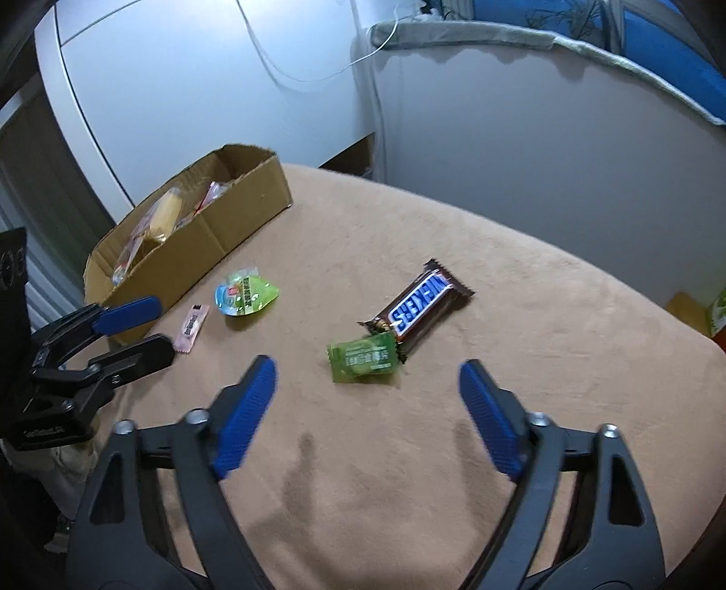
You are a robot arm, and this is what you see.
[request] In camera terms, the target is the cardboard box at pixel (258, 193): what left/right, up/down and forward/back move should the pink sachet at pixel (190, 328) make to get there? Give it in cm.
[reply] 4.6 cm right, then 13.2 cm up, then 4.9 cm forward
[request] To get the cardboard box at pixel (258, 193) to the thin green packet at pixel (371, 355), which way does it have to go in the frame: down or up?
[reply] Down
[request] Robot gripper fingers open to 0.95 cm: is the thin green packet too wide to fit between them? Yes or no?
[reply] Yes
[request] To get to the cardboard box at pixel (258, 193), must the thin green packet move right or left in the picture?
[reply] Left
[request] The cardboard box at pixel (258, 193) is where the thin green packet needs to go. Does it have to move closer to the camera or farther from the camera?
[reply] Farther
